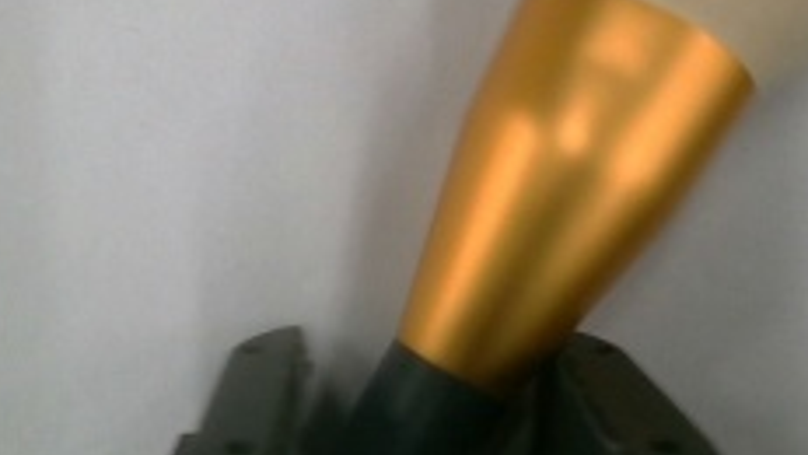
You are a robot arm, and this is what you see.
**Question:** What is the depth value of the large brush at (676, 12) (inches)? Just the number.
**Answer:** 3.4

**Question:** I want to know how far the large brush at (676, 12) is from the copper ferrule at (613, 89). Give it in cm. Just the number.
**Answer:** 1.5

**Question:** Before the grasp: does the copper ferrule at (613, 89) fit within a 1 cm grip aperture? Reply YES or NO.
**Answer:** NO.

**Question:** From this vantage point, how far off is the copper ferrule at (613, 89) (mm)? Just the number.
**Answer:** 81

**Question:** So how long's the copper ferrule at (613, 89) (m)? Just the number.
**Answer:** 0.047

